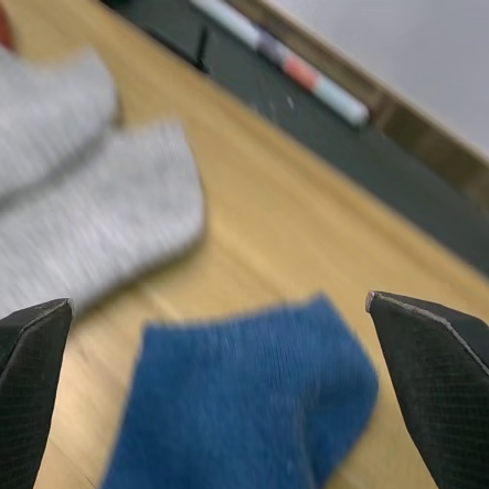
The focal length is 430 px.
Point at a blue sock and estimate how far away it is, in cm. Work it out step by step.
Pixel: (241, 420)
Edges: (125, 412), (371, 412)
Size in pixels = 371 - 125 = 246 px
Physical size ≈ 8.9 cm
Distance = focal length * physical size / size in pixels = 430 * 8.9 / 246 = 15.6 cm
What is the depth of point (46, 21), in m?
0.252
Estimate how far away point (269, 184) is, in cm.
20.3
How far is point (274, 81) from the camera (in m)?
1.030
